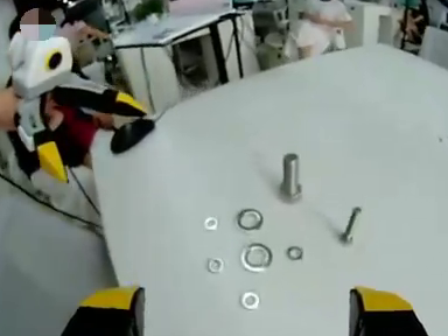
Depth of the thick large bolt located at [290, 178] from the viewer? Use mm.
285

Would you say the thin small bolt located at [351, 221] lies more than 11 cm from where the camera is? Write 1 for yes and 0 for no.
1

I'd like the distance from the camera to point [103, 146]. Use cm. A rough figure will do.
51

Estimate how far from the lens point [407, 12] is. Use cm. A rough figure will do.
244

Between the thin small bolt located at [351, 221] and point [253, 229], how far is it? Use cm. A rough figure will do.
12

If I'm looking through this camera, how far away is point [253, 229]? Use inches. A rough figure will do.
11

